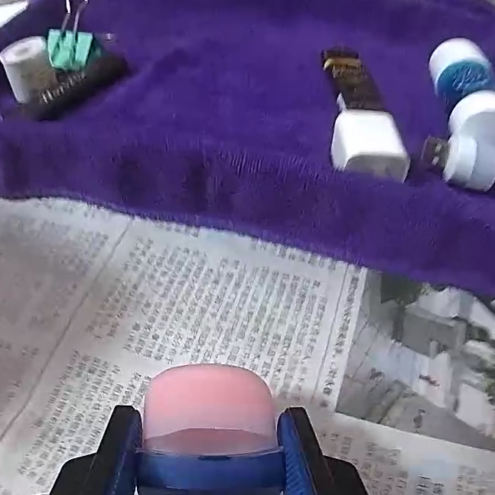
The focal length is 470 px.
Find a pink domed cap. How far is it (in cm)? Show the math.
Pixel: (202, 409)
Edge pixels: (144, 409), (275, 409)
Apparent size = 275 − 144 = 131 px
True size ≈ 3.3 cm
Distance from the camera = focal length × true size ÷ apparent size = 470 × 3.3 ÷ 131 = 11.8 cm
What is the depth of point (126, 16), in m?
0.30
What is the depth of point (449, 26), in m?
0.24
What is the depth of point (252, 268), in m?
0.18
